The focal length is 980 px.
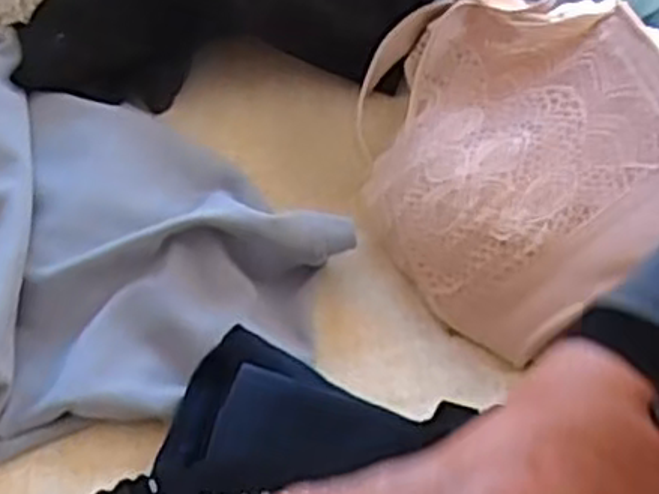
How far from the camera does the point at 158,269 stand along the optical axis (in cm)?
55.0

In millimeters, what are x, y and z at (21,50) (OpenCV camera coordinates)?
(-204, -130, 629)

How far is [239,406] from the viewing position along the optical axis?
19.55 inches

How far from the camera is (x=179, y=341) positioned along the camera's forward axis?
1.773 feet

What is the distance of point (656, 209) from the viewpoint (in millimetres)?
515

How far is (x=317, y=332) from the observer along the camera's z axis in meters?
0.568

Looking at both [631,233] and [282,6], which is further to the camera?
[282,6]

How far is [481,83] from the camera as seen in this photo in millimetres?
585

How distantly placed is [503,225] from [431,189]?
0.153 feet

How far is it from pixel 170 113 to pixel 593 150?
28.0 cm

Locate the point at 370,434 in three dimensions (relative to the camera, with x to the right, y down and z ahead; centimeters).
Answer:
(2.0, 9.3, 50.7)

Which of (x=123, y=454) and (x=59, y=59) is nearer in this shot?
(x=123, y=454)

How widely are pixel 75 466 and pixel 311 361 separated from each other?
137 millimetres

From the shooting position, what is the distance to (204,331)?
545 mm

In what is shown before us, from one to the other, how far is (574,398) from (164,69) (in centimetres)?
43.0

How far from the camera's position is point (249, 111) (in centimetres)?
66.1

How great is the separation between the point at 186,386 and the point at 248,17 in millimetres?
256

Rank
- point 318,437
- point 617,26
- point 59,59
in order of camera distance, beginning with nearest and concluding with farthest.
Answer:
1. point 318,437
2. point 617,26
3. point 59,59

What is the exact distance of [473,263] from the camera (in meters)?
0.546

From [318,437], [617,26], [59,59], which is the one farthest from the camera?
[59,59]

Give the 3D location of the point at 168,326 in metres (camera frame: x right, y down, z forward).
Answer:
(-0.089, 0.043, 0.542)

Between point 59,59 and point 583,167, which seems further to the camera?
point 59,59

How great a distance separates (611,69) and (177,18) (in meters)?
0.279
